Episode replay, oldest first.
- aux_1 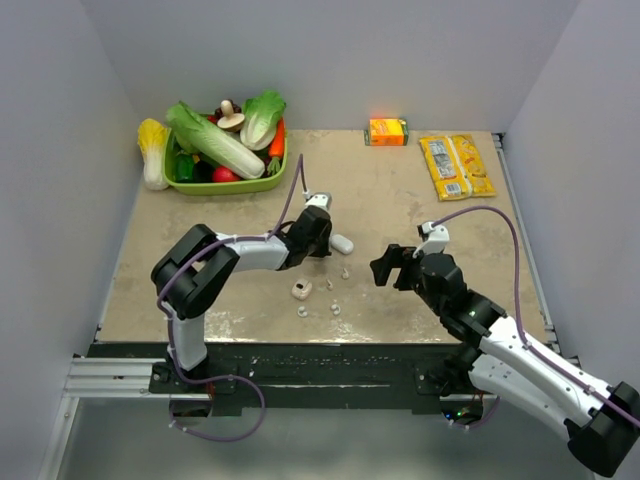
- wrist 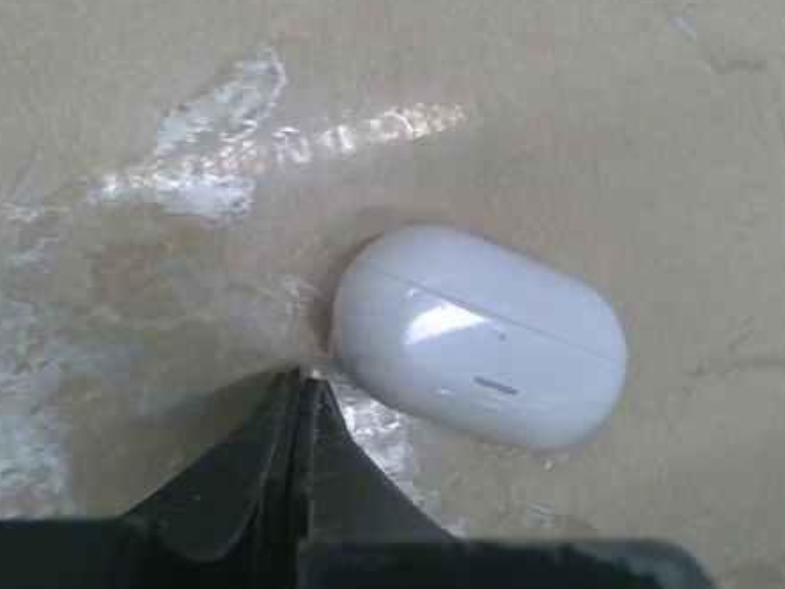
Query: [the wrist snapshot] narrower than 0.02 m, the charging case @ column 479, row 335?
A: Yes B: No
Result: B
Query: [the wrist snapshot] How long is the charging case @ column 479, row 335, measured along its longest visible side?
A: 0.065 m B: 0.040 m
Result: A
